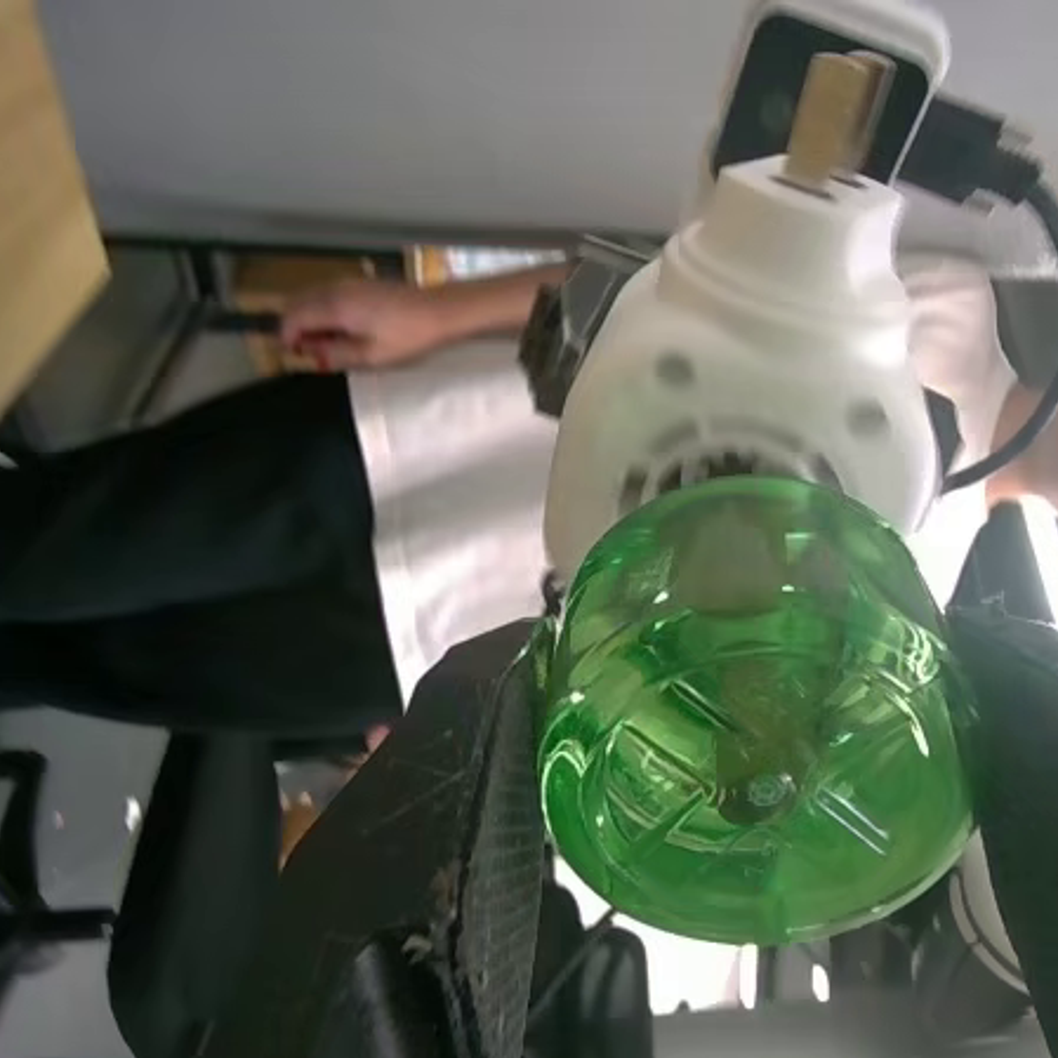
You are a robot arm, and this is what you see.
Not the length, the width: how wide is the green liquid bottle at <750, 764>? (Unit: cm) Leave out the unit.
4.0
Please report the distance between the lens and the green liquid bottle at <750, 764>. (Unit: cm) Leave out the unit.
9.0
